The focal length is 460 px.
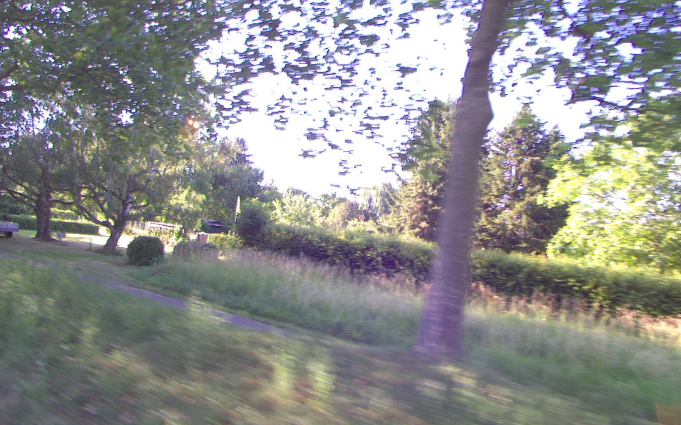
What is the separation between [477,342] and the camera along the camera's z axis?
12.7 meters

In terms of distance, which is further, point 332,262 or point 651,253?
point 332,262

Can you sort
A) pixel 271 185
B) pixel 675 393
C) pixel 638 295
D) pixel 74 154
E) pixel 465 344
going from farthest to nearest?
pixel 271 185
pixel 74 154
pixel 638 295
pixel 465 344
pixel 675 393

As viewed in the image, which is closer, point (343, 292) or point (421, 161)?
point (421, 161)

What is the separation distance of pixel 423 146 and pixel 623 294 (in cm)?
1083

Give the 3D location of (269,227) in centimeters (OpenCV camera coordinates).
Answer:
(-402, 86, 2674)

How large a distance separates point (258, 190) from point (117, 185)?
41373 millimetres

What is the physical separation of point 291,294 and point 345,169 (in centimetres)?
829

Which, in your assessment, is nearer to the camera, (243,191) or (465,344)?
(465,344)

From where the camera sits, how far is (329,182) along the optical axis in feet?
30.2

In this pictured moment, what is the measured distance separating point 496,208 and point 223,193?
39332 millimetres

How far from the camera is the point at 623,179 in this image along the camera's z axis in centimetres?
1724

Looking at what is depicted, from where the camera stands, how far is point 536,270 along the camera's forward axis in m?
17.4

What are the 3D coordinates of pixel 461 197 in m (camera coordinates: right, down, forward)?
(1.47, -0.17, 5.54)

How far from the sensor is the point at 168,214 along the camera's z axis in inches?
1074

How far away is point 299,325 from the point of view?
1352 centimetres

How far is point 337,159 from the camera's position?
9150 millimetres

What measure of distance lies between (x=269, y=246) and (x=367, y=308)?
40.0 feet

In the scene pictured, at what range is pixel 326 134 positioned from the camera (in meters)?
9.75

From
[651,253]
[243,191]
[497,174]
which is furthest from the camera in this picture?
[243,191]

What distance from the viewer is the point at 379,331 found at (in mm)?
12942

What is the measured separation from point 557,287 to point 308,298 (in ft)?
30.4

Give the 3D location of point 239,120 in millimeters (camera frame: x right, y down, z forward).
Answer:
(-2130, -1875, 10225)
